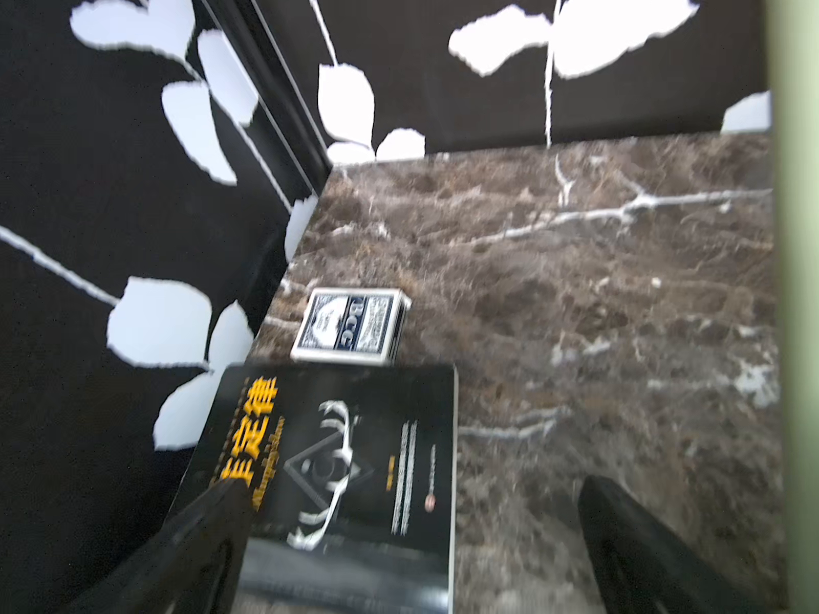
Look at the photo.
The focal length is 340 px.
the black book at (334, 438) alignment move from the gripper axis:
5.8 centimetres to the left; 11.5 centimetres down
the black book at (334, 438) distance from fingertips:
17.8 centimetres
